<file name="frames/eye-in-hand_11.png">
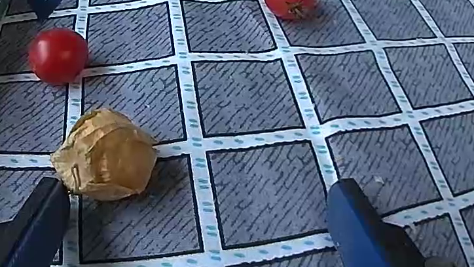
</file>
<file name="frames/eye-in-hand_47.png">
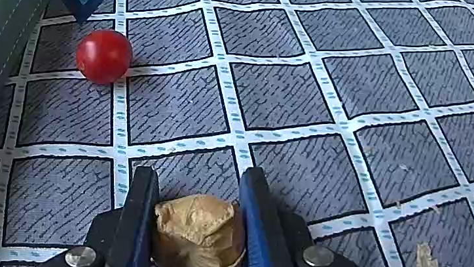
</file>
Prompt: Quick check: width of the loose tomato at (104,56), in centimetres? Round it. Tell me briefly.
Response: About 2 centimeters.

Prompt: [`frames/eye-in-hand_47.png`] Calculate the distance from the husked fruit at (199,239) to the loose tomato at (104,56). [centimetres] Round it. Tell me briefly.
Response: About 8 centimeters.

